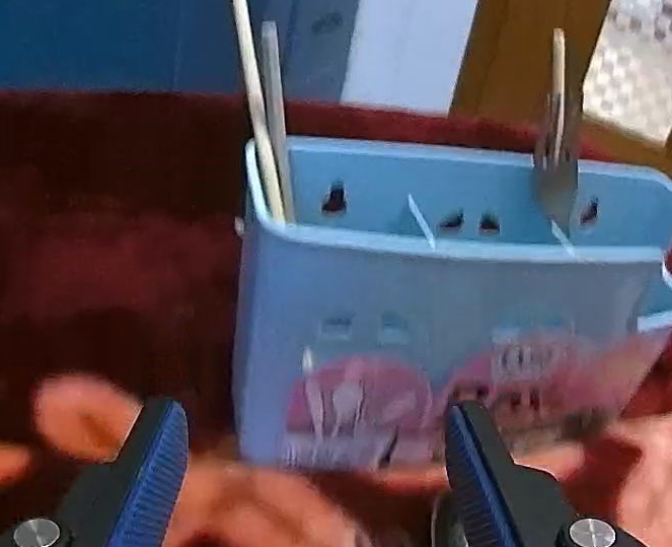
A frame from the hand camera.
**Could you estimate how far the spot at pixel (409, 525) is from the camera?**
Judging by eye, the spot at pixel (409, 525) is 22.4 cm from the camera.

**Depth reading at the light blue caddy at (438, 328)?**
From where the picture was taken, the light blue caddy at (438, 328) is about 20.1 cm away.

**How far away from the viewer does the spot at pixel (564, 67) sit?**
The spot at pixel (564, 67) sits 22.5 cm from the camera.

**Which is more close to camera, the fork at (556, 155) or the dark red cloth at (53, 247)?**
Between the fork at (556, 155) and the dark red cloth at (53, 247), the one closer to the camera is the fork.

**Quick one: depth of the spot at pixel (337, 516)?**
The image puts the spot at pixel (337, 516) at a depth of 22.2 cm.

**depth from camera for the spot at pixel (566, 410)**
The distance from the camera to the spot at pixel (566, 410) comes out to 25.3 cm.

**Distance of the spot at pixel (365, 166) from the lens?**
The estimated depth of the spot at pixel (365, 166) from the camera is 23.1 cm.

